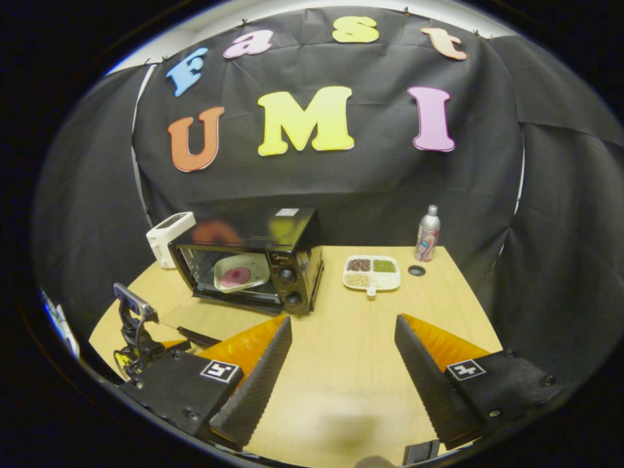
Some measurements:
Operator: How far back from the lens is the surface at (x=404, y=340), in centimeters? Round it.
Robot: Approximately 11 centimeters
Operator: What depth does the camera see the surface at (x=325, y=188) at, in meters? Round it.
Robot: Approximately 0.78 meters
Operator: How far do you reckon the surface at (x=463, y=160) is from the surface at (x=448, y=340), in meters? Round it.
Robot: Approximately 0.81 meters
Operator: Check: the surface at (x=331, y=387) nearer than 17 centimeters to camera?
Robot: No
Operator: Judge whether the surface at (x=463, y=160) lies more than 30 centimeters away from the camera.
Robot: Yes
